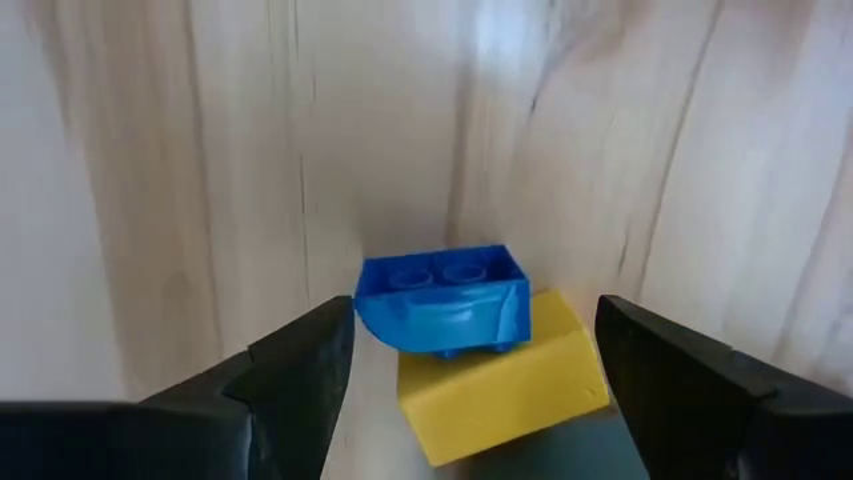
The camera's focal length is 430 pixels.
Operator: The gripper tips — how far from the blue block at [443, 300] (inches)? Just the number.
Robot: 0.4
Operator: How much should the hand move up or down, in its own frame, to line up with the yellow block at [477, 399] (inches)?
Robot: down: 1.3
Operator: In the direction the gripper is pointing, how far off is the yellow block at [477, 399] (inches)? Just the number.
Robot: 0.3
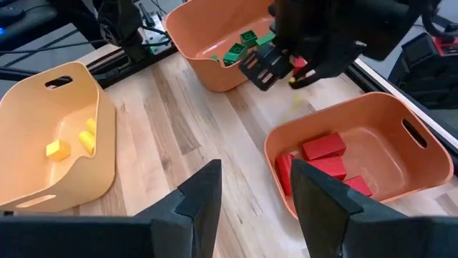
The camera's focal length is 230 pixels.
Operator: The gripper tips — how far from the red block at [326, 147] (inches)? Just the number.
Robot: 11.3
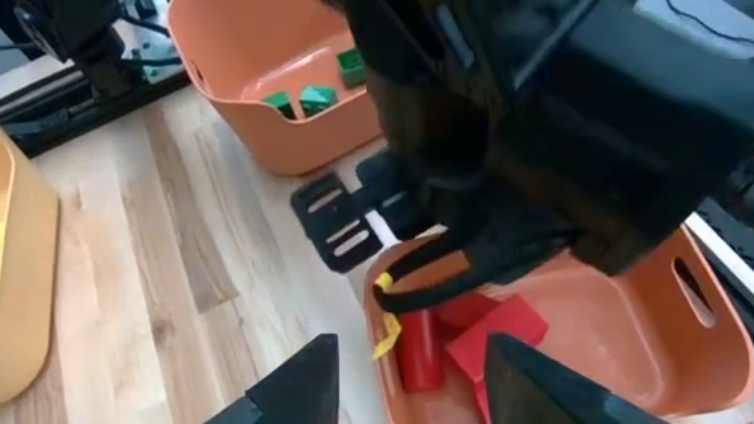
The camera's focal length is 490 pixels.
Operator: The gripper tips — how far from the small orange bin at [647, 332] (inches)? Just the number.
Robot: 12.1
